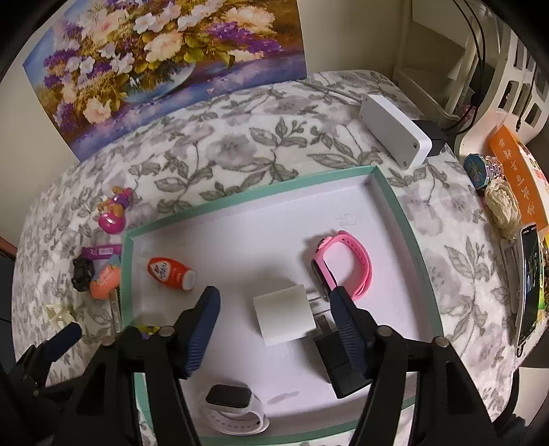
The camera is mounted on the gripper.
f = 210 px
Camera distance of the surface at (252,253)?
20.1cm
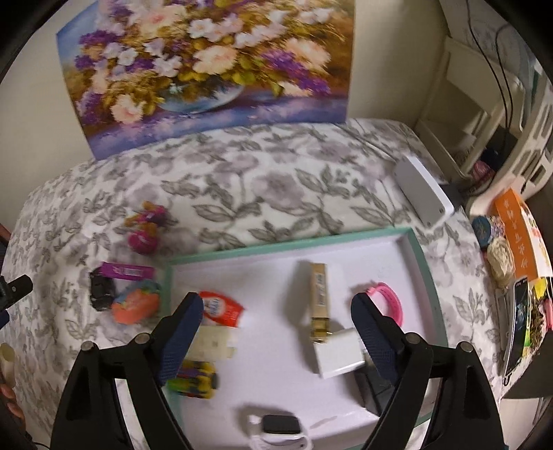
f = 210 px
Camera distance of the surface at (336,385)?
16.8cm
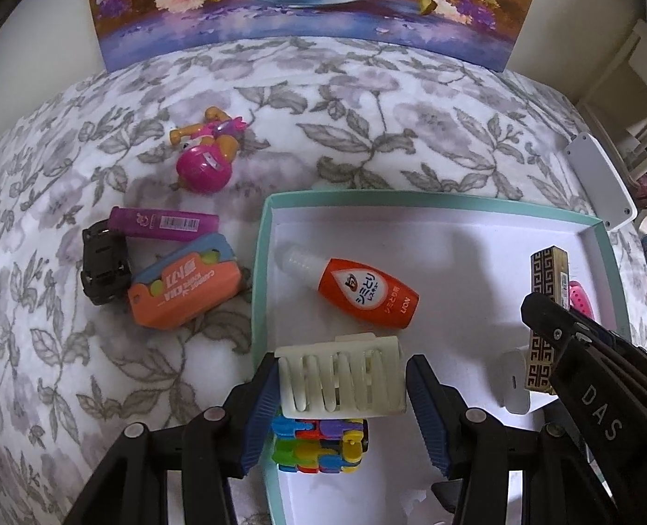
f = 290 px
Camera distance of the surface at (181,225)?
16.1cm
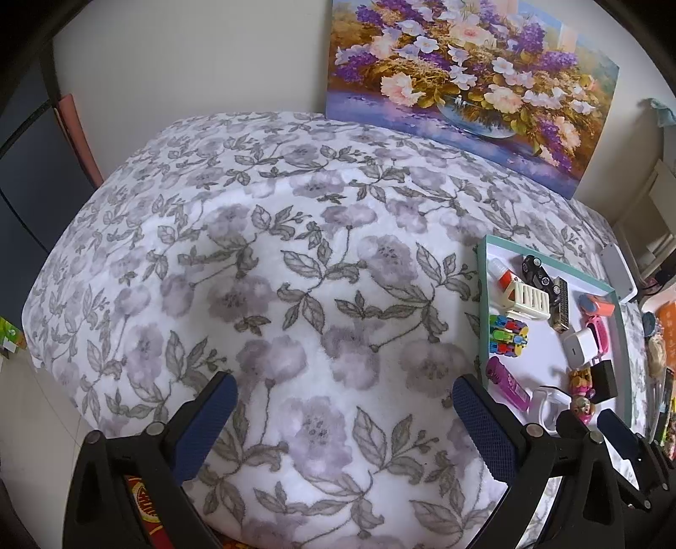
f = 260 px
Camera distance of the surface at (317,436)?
19.3cm
